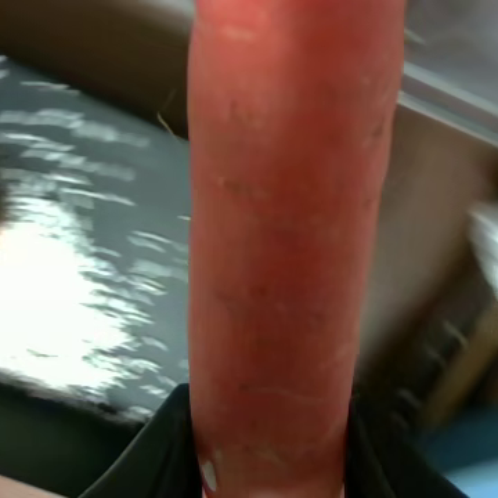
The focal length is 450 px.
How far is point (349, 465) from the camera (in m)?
0.080
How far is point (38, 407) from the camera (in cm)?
24.0
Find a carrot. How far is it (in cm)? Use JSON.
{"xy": [296, 64], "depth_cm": 5.6}
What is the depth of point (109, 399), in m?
0.236
